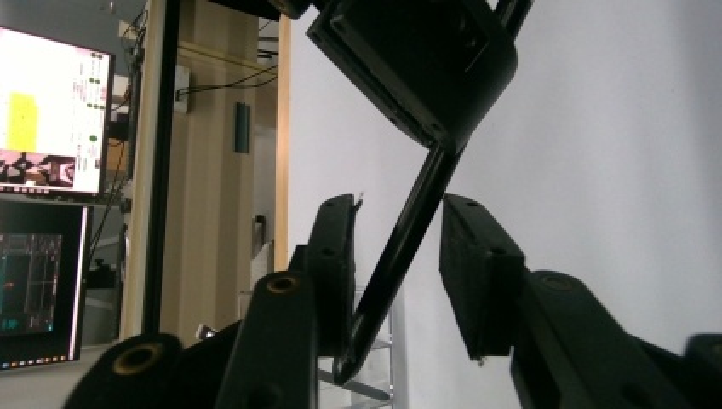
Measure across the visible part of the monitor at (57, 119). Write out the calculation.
Actual size ≈ 61.9 cm
Edge pixels: (57, 41), (57, 195)
Size in pixels = 195 − 41 = 154 px
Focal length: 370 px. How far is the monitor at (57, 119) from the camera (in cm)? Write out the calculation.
Depth = focal length × actual size ÷ size in pixels = 370 × 61.9 ÷ 154 = 148.7 cm
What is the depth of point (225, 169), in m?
1.47
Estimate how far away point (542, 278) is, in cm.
7.2
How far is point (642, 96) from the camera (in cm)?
15.8
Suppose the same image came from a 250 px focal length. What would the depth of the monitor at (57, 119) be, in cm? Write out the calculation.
Depth = focal length × actual size ÷ size in pixels = 250 × 61.9 ÷ 154 = 100.5 cm
